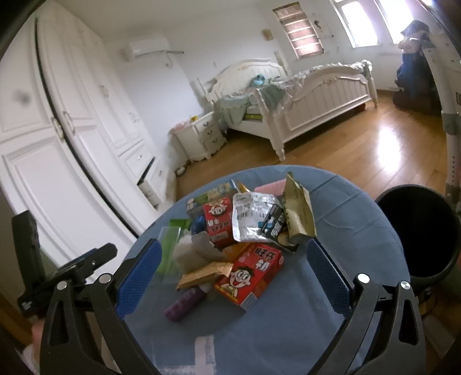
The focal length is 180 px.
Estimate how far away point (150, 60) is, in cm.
216.6
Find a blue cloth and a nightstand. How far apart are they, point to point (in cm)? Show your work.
Blue cloth: at (285, 332), depth ≈ 14.7 cm
Nightstand: at (202, 138), depth ≈ 257.1 cm
Offset across the image ≈ 109.0 cm
Depth offset = 257.1 − 14.7 = 242.4 cm
Distance = √(offset across the image² + depth offset²) = √(109.0² + 242.4²) = 265.8 cm
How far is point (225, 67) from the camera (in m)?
2.915
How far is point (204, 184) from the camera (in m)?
2.043
